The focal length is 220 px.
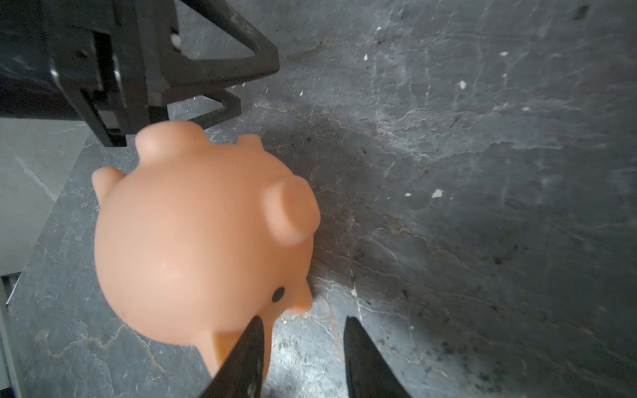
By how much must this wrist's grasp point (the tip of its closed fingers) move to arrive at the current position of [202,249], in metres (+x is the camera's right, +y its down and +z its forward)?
(-0.039, -0.034, -0.013)

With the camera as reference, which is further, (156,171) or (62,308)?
(62,308)

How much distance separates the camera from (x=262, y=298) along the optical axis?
8.9 centimetres

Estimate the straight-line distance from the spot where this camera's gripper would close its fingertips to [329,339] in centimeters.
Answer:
6.5

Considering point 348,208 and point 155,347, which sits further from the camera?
point 155,347

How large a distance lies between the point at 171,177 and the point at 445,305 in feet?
0.498

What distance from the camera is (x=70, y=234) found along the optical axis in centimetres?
31.5

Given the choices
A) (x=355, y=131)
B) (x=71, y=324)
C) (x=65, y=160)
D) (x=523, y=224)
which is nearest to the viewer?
(x=523, y=224)

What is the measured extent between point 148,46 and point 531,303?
207 mm

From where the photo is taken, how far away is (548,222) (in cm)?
11.7

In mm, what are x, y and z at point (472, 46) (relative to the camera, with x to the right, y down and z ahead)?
(111, -96, 149)

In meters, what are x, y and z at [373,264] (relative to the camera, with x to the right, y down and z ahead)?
(0.044, 0.040, 0.146)

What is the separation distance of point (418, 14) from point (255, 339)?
22.6 cm

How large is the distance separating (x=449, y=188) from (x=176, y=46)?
0.161 metres

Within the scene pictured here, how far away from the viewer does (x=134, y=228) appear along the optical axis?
86mm

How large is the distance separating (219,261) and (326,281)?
0.093m

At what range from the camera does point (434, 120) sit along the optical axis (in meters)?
0.150

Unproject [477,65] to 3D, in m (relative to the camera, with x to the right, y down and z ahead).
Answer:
(0.112, -0.082, 0.146)

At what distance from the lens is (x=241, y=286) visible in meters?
0.084

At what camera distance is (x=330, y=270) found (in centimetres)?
15.6

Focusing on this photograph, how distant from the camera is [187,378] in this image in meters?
0.186

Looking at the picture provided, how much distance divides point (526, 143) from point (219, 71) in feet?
0.565

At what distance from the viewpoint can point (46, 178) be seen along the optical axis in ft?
1.274

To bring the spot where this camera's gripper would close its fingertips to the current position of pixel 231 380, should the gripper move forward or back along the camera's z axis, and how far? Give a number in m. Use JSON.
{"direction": "back", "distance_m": 0.028}

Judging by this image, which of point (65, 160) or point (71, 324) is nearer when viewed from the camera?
point (71, 324)

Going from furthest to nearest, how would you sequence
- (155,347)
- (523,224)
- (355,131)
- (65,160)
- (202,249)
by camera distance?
(65,160) → (155,347) → (355,131) → (523,224) → (202,249)

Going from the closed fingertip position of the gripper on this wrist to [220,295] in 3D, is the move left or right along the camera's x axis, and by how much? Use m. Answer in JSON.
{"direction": "left", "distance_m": 0.032}
